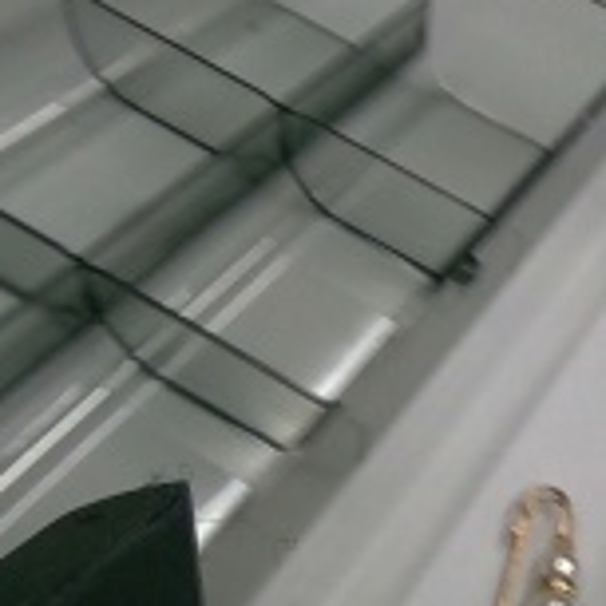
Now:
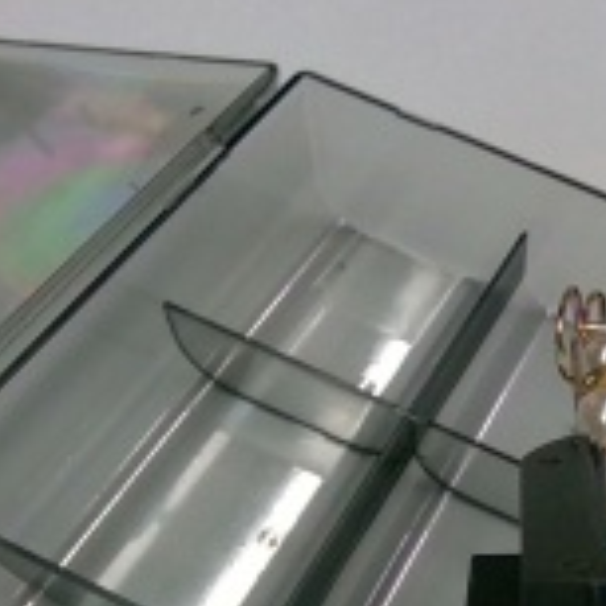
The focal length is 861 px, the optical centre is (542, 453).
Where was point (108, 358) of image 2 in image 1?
[9, 62]
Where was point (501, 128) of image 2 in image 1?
out of view
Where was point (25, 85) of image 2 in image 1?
out of view
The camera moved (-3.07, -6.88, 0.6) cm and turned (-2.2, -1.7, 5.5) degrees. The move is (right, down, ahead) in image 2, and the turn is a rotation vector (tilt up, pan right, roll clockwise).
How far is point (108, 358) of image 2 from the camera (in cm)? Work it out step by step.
In image 1: (9, 62)
Lens distortion: too large to triangulate
Depth ≈ 20.3 cm
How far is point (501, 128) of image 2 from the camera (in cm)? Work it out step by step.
In image 1: out of view, so can't triangulate
Depth ≈ 26.2 cm
